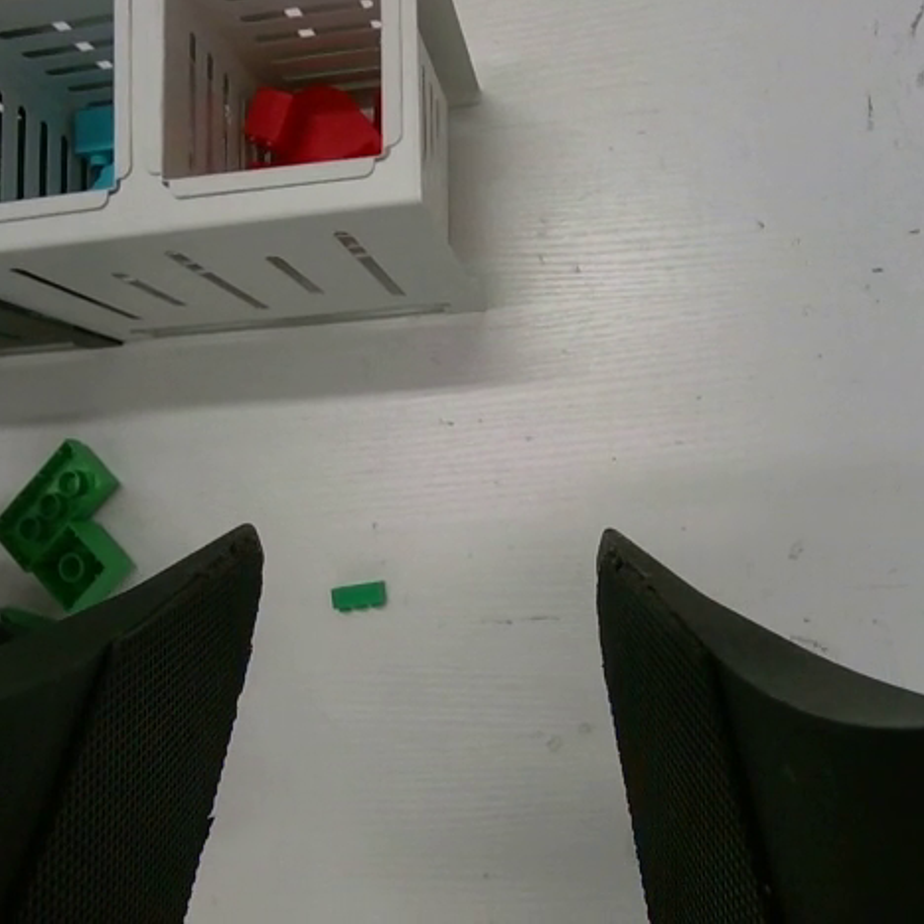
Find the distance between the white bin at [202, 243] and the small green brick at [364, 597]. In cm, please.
Roughly 17.3 cm.
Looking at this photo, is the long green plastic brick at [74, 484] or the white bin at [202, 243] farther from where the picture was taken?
The long green plastic brick.
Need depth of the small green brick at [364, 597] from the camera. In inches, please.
Roughly 14.1 in.
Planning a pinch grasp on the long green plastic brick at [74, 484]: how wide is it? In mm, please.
Roughly 30 mm.
